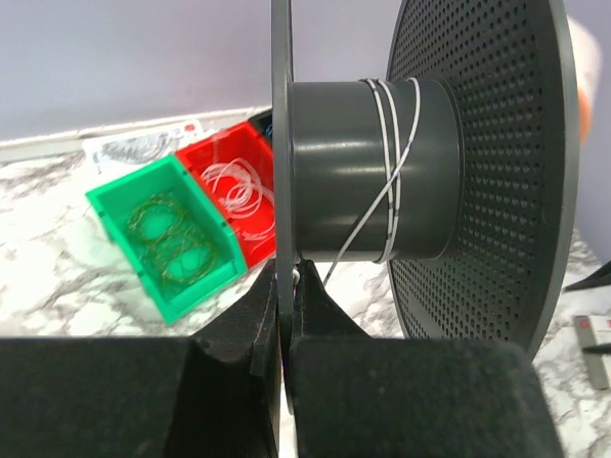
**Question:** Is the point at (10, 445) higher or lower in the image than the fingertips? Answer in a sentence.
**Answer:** The point at (10, 445) is lower in the image.

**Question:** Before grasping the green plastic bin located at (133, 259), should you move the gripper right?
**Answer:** no

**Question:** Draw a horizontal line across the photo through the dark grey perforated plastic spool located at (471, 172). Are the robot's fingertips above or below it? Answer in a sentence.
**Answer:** The robot's fingertips appear below the dark grey perforated plastic spool located at (471, 172) in the photo.

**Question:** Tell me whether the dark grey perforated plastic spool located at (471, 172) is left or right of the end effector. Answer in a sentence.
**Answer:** For alignment with the dark grey perforated plastic spool located at (471, 172), the direction of travel is right.

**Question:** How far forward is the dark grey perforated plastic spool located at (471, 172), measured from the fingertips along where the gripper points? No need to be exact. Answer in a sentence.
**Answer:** Depth-wise, along the approach, the dark grey perforated plastic spool located at (471, 172) lies in front of the fingers by 2 cm.

